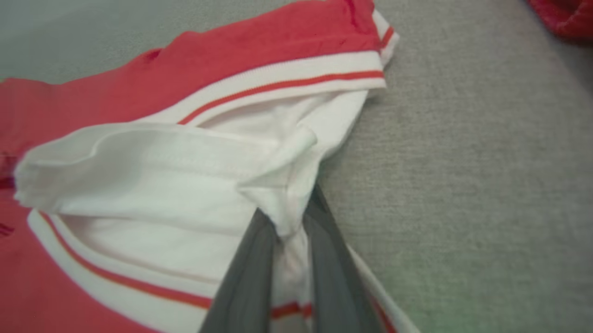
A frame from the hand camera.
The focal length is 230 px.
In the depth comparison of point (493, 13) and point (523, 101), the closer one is point (523, 101).
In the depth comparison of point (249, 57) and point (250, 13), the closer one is point (249, 57).
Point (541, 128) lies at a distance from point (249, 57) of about 12.5cm.
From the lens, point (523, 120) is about 8.7cm away.
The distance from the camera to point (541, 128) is 8.5cm.
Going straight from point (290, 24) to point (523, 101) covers 10.7cm.
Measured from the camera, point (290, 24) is 10.7cm away.
